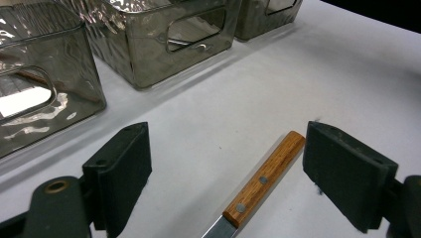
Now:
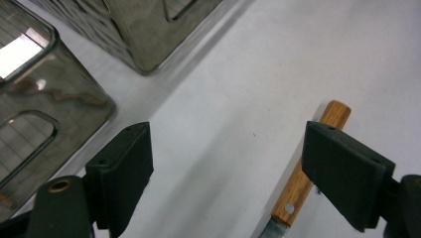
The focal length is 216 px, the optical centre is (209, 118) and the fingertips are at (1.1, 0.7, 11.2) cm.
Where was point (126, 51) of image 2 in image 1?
[129, 64]
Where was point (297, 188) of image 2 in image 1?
[250, 192]
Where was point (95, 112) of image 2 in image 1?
[86, 105]
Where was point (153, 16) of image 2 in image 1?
[156, 43]
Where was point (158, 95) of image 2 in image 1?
[145, 106]
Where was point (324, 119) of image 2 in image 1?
[282, 143]
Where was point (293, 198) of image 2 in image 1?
[245, 199]
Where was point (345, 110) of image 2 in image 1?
[300, 138]
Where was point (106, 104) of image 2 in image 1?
[99, 102]
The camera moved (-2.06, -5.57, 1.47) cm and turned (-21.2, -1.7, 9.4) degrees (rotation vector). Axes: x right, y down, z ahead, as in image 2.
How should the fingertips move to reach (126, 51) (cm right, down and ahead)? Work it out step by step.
Same point in image 1: (129, 64)
Lens distortion: small
Without the rotation = (129, 64) rotated by (21.2, 1.7, -9.4) degrees = (107, -16)
Shift in y = -16 - 51 = -67 px
Pixels from centre = -16 - 118 = -134 px
Depth = (focal length × move down - pixels from centre × move ahead) / shift = (216 × (-5.57) - (-134) × 1.47) / (-67) = (-1203.12 - (-196.98)) / (-67) = -1006.14 / (-67) = 15.0 cm
Right of the camera = (x - centre x) × depth / focal length = (126 - 209) × 15.0 / 216 = -5.8 cm
Down from the camera = (y - centre y) × depth / focal length = (51 - 118) × 15.0 / 216 = -4.7 cm
From the fingertips = (right, down, depth) - fingertips = (-5.8, -4.7, 15.0) - (1.1, 0.7, 11.2) = (-6.9, -5.4, 3.8) cm
Would closing now pinch that exact spot? no
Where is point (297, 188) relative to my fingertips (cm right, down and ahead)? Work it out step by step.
Same point in image 1: (250, 192)
Lens distortion: small
Without the rotation = (250, 192) rotated by (21.2, 1.7, -9.4) degrees = (259, 102)
Shift in y = 102 - 188 = -86 px
Pixels from centre = 102 - 118 = -16 px
Depth = (focal length × move down - pixels from centre × move ahead) / shift = (216 × (-5.57) - (-16) × 1.47) / (-86) = (-1203.12 - (-23.52)) / (-86) = -1179.6 / (-86) = 13.7 cm
Right of the camera = (x - centre x) × depth / focal length = (297 - 209) × 13.7 / 216 = 5.6 cm
Down from the camera = (y - centre y) × depth / focal length = (188 - 118) × 13.7 / 216 = 4.4 cm
From the fingertips = (right, down, depth) - fingertips = (5.6, 4.4, 13.7) - (1.1, 0.7, 11.2) = (4.5, 3.7, 2.5) cm
Would closing now pinch that exact spot? no
